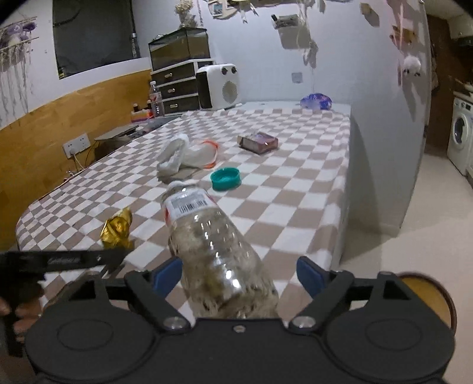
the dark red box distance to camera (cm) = 46
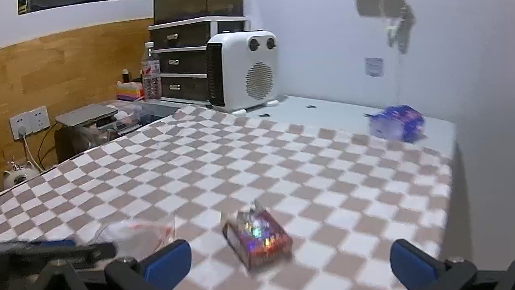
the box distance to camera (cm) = 33
